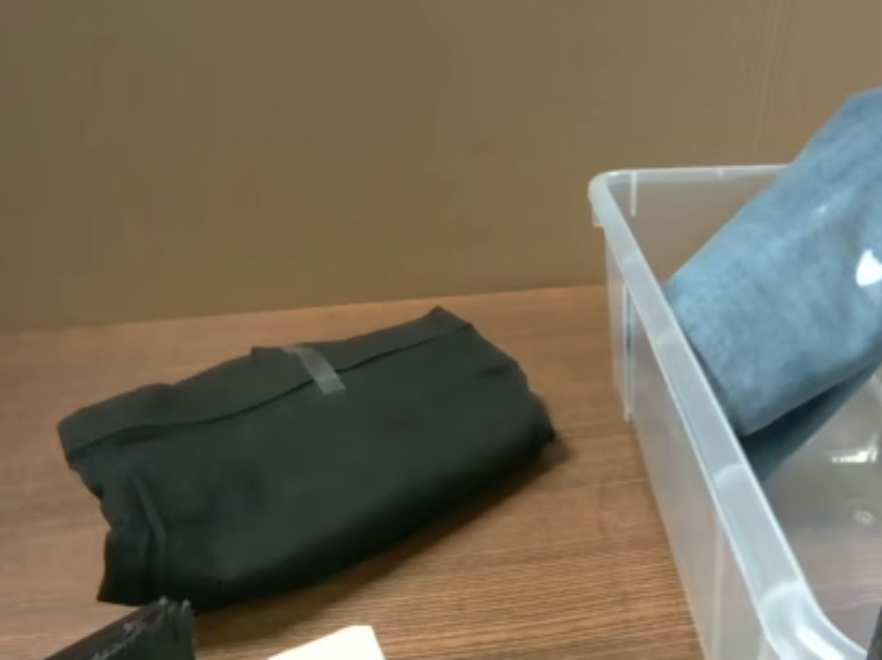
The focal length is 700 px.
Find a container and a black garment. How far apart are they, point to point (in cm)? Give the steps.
Container: at (868, 527), depth ≈ 35.1 cm
Black garment: at (261, 474), depth ≈ 34.3 cm
Difference across the image ≈ 30.4 cm
Depth difference = 35.1 - 34.3 = 0.8 cm
Total distance = sqrt(difference across the image^2 + depth difference^2) = sqrt(30.4^2 + 0.8^2) = 30.4 cm
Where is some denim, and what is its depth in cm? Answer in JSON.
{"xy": [859, 244], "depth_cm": 29.3}
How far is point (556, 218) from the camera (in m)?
0.595
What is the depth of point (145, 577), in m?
0.281
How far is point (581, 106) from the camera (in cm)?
54.8
